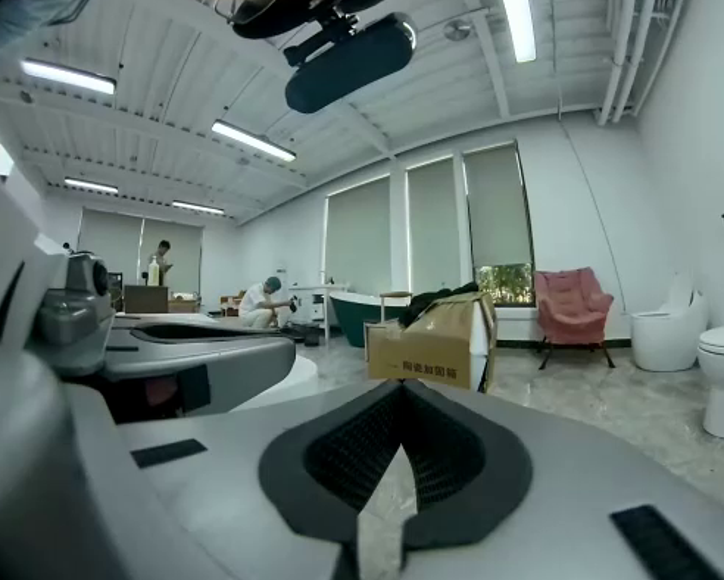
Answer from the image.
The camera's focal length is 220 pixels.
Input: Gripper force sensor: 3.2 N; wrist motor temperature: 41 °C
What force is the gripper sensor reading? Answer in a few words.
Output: 3.2 N
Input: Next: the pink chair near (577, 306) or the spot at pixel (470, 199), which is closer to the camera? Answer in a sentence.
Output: Comparing the pink chair near (577, 306) with the spot at pixel (470, 199), the nearer to the camera is the pink chair near (577, 306).
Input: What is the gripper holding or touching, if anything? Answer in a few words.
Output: Nothing that can be seen
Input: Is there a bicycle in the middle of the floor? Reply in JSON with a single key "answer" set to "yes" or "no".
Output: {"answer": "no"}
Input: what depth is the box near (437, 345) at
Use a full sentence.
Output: The camera's distance to the box near (437, 345) comes out to 1.25 m.
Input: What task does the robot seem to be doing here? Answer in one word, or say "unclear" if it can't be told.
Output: Unclear
